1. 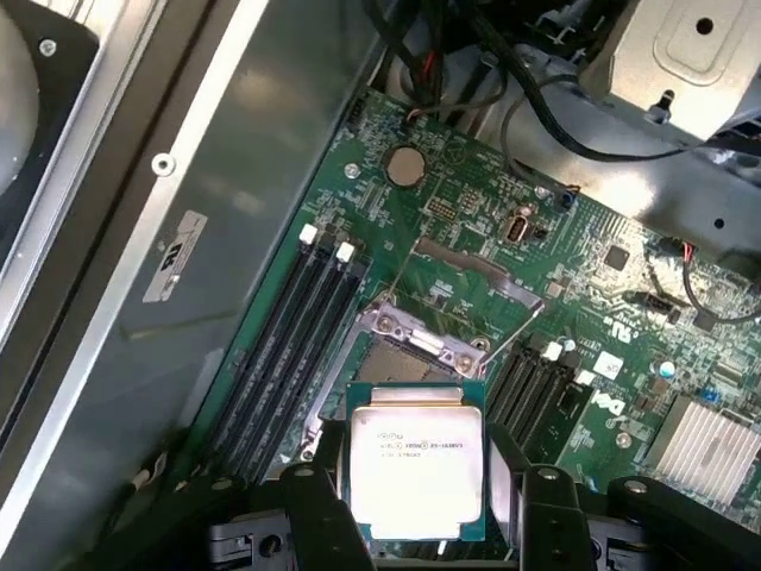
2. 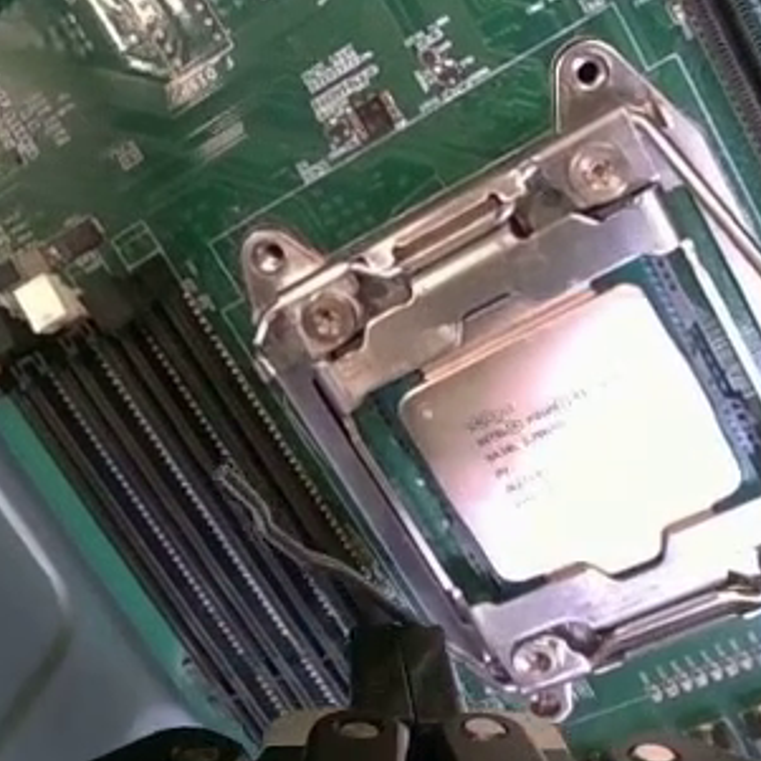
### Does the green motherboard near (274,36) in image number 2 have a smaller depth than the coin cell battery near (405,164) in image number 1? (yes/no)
yes

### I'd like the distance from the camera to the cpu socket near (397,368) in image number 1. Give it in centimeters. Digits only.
24.5

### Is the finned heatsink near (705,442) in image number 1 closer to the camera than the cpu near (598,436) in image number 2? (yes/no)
no

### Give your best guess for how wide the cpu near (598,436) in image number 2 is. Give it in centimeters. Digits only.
4.2

